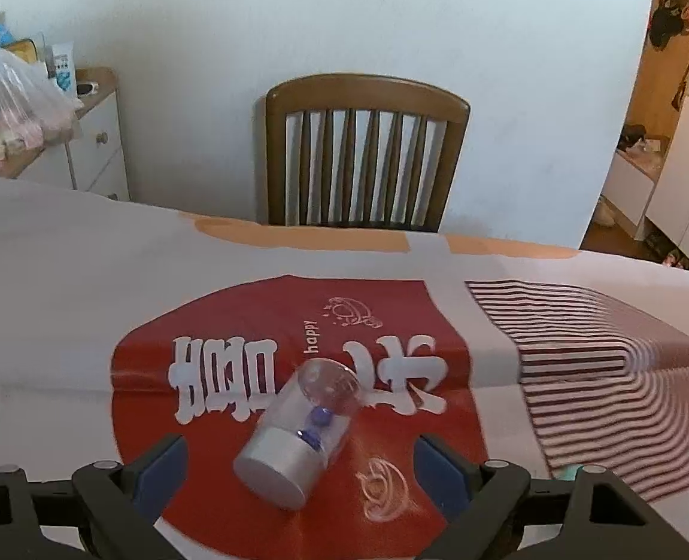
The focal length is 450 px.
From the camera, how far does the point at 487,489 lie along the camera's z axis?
8.8cm

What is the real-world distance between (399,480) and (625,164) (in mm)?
2825

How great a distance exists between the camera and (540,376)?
274 millimetres

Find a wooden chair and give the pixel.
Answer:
[363, 155]

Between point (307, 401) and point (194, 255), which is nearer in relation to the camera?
point (307, 401)

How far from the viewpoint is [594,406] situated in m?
0.261

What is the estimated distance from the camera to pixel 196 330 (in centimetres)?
26.2

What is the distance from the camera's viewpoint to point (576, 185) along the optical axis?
3.725ft

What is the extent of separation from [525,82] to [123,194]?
95.7 cm

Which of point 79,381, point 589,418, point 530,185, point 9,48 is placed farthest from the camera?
point 530,185

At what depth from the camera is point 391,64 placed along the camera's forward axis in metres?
0.886

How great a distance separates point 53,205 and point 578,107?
1148 millimetres

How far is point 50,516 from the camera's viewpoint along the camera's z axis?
7.0 cm

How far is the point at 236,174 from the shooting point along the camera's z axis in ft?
3.224

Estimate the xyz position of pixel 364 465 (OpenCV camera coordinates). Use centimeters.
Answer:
(1.1, 9.3, 21.2)

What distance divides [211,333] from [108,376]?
0.221ft

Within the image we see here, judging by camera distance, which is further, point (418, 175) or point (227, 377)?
point (418, 175)

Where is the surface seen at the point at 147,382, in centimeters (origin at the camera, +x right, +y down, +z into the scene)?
(-11.0, 5.6, 22.9)
